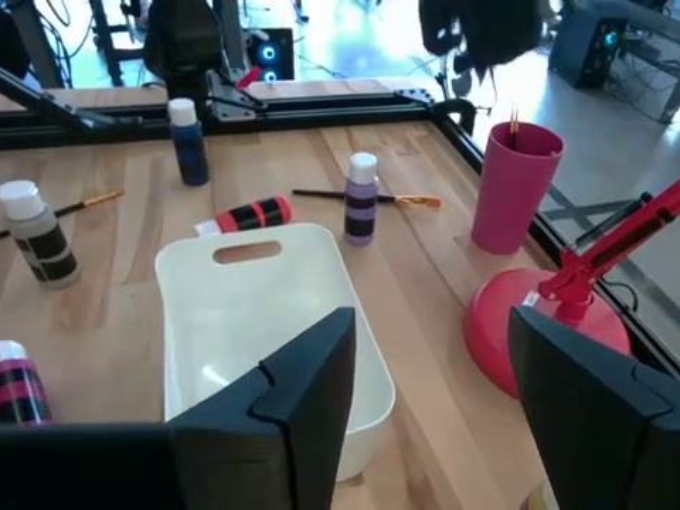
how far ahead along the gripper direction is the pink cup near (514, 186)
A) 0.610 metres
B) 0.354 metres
B
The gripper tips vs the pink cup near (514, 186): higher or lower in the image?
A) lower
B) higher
A
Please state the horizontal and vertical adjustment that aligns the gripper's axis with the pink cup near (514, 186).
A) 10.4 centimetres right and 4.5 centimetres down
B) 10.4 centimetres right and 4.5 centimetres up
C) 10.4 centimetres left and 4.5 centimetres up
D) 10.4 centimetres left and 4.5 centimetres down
A
